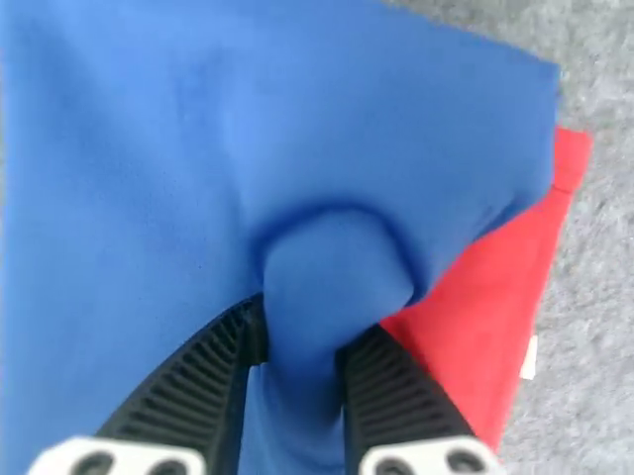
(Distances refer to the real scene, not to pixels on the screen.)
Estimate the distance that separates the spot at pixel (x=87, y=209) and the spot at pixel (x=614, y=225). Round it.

20 centimeters.

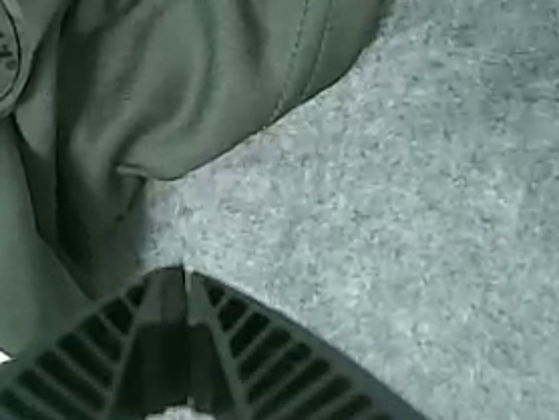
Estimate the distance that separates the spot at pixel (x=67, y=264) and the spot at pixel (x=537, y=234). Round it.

11 centimeters.

